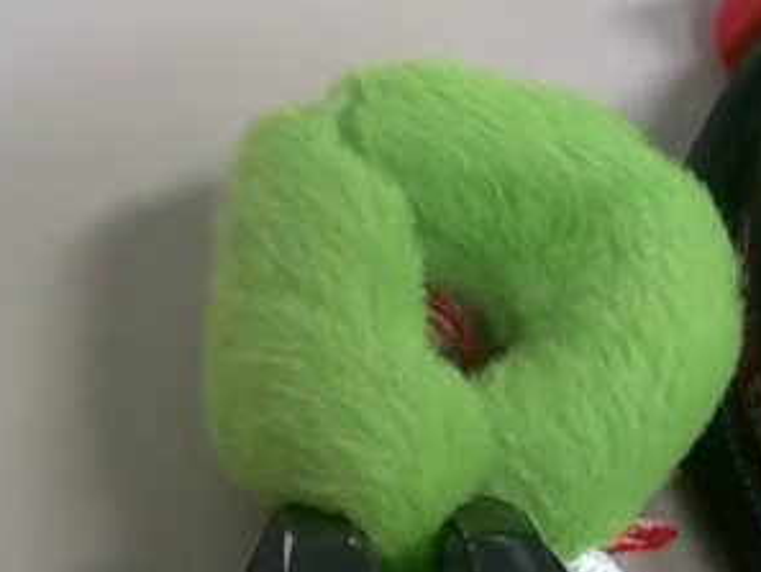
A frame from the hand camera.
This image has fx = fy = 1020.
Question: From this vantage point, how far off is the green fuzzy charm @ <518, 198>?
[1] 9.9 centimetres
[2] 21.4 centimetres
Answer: 1

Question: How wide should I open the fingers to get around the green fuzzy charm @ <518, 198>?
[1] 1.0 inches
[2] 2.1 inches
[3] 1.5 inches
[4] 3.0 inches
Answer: 2

